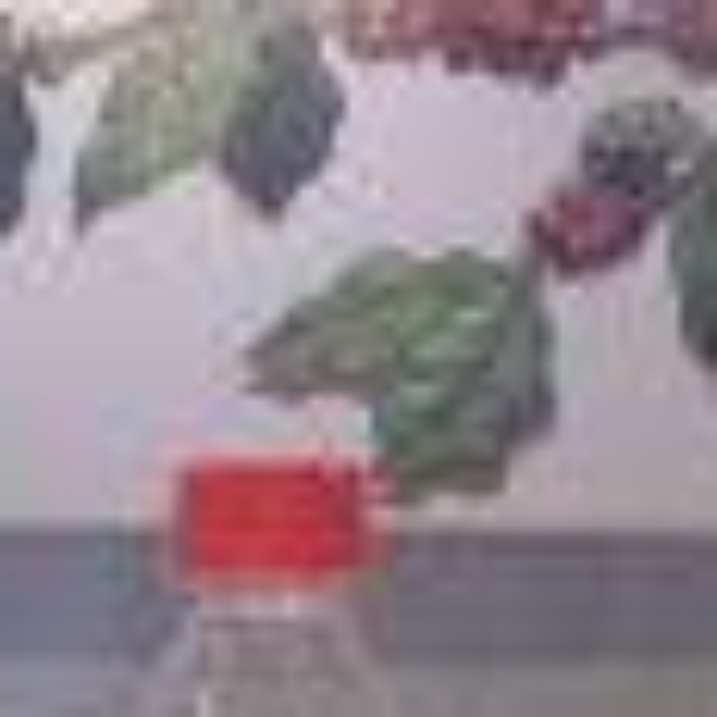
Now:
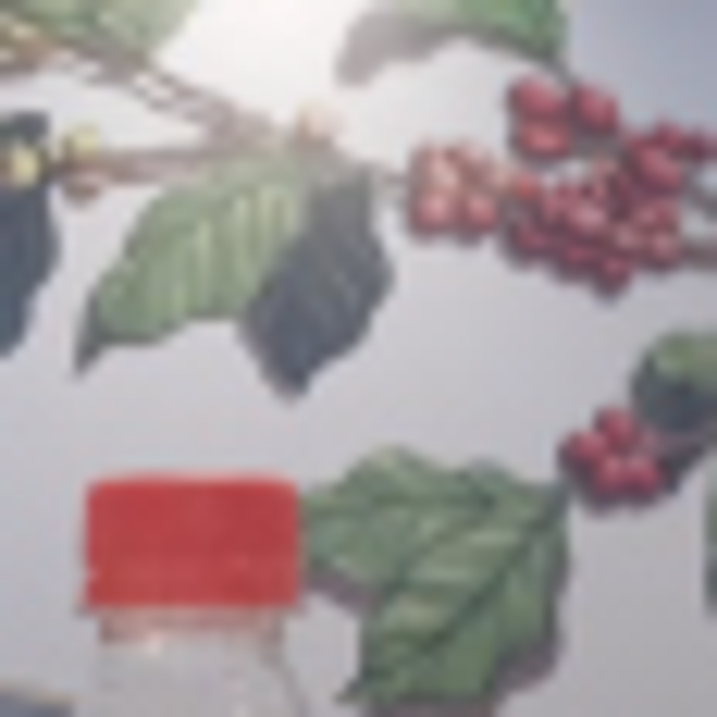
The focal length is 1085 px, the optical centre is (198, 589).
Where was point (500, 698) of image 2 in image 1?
[510, 458]
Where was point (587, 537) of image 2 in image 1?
[562, 303]
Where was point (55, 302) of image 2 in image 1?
[46, 178]
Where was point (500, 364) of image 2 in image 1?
[456, 162]
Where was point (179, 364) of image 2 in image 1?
[166, 211]
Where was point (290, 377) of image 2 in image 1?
[268, 205]
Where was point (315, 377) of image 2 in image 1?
[290, 201]
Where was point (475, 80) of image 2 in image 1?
out of view
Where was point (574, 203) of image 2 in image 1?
[501, 7]
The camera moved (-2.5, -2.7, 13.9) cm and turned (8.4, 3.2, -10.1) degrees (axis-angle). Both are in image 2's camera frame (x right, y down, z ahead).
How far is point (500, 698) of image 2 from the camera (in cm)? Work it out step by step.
Same point in image 1: (510, 458)
Lens distortion: too large to triangulate
Depth ~ 118.7 cm
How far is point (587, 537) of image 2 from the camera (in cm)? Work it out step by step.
Same point in image 1: (562, 303)
Lens distortion: too large to triangulate
Depth ~ 119.7 cm
